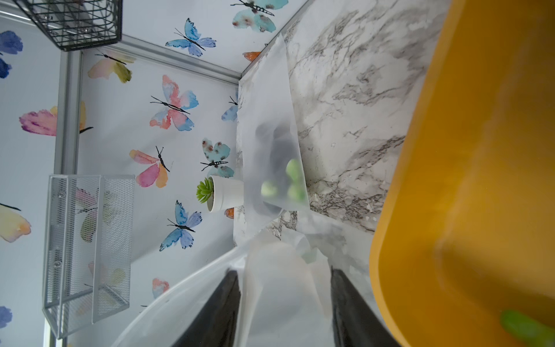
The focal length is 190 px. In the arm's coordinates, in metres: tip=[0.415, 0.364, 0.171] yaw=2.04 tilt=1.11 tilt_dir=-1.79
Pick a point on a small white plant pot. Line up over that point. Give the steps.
Small white plant pot: at (226, 198)
Spot straight below the gripper: (383, 256)
Gap right in the picture: about -0.408 m
Gap up in the picture: about 0.045 m
Picture right, in the arm's axes = (cos(yaw), sin(yaw)) = (cos(2.04), sin(2.04)) = (-0.452, 0.892)
Picture up, in the arm's axes = (-sin(yaw), cos(yaw)) = (-0.892, -0.452)
Move = gap right * picture right + gap up * picture up = -0.408 * (-0.452, 0.892) + 0.045 * (-0.892, -0.452) = (0.144, -0.384) m
Goal = tip + move = (0.415, 0.364) + (0.144, -0.384) = (0.559, -0.020) m
Distance to move = sqrt(0.144^2 + (-0.384)^2) = 0.410 m
Lined up before moving (within 0.02 m)? 0.410 >= 0.02, so no
